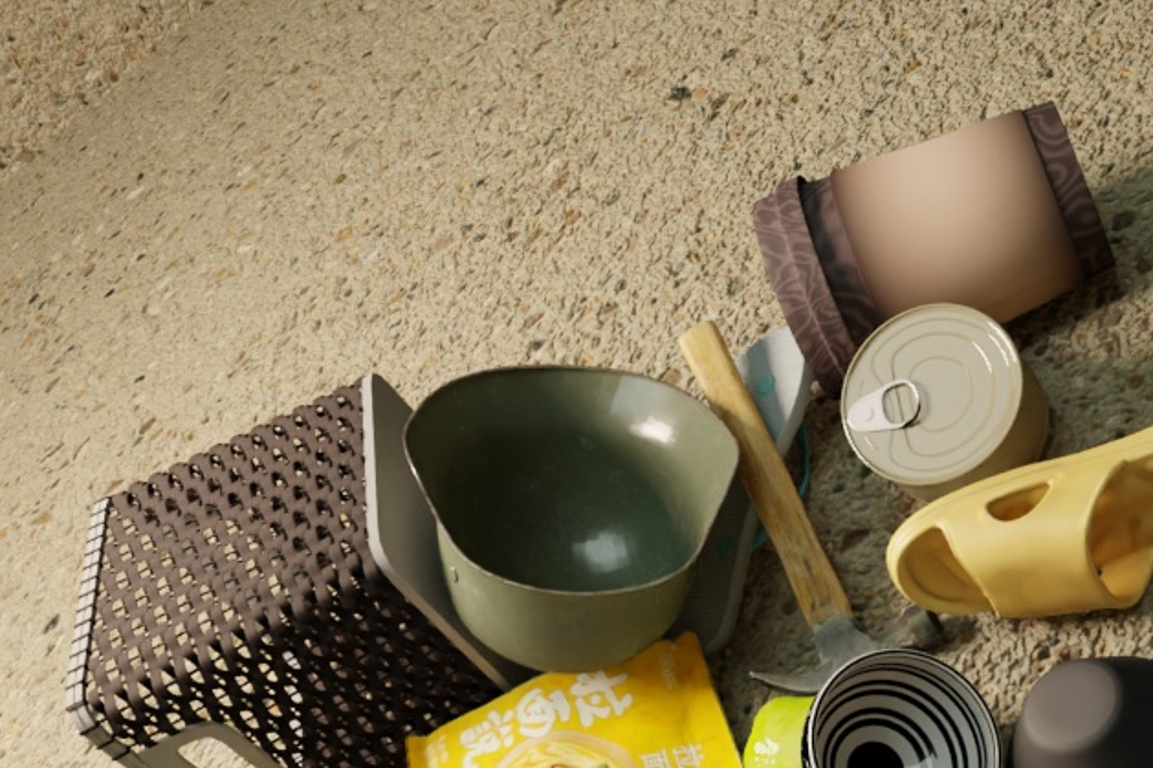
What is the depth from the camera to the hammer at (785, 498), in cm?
119.3
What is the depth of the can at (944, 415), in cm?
114.9
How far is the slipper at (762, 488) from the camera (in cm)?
126.6
